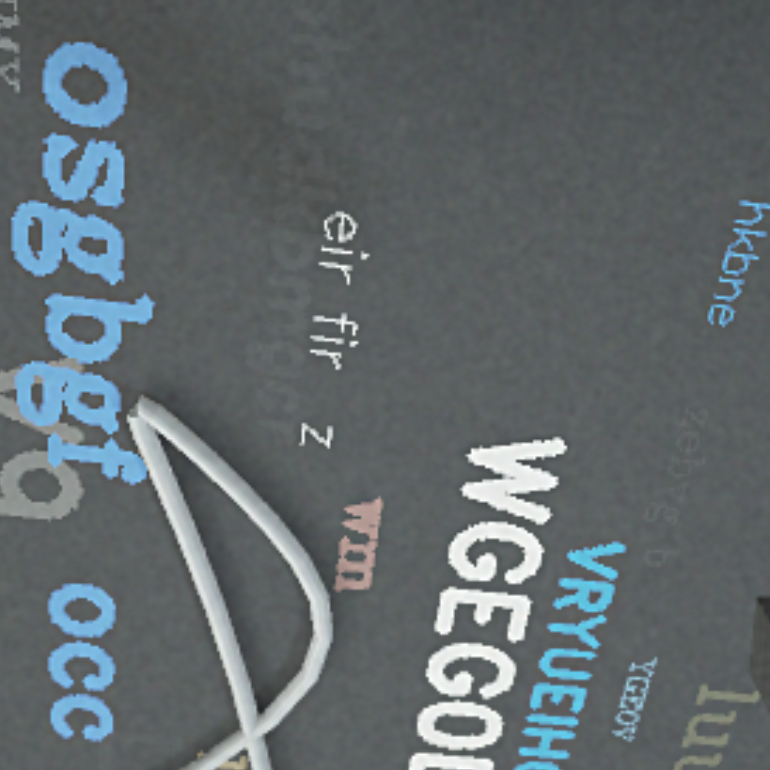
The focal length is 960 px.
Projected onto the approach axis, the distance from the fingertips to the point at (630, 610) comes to 5.9 cm.
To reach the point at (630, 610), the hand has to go right.
